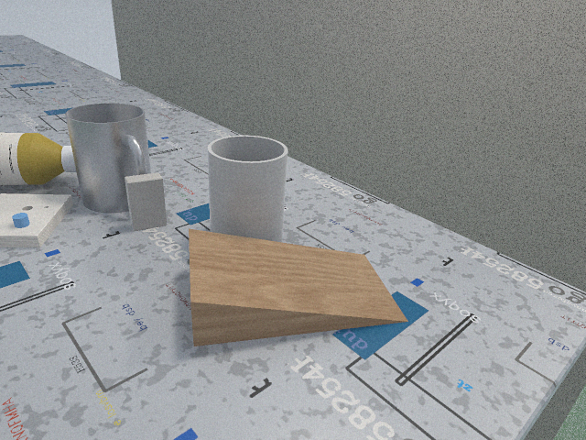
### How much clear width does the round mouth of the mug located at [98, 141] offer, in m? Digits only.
0.07

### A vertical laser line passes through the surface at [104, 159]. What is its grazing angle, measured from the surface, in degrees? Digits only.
0

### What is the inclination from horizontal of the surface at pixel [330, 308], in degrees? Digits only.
14

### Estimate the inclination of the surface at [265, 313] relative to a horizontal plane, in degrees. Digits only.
89

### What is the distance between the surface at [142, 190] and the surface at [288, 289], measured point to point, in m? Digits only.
0.18

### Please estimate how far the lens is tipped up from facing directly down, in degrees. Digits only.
61

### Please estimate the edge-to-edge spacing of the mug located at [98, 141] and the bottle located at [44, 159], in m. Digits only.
0.02

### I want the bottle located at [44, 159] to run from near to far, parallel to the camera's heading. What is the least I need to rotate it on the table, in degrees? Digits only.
78

